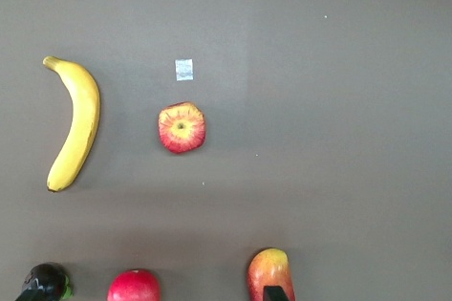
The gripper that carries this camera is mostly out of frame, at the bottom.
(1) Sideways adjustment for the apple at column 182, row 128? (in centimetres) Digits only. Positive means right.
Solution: 1.3
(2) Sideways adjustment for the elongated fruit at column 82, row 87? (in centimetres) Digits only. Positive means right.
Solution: -12.3
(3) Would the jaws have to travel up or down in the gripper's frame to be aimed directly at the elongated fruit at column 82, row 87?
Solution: up
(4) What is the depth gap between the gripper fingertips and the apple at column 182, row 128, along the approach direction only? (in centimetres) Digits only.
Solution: 32.6
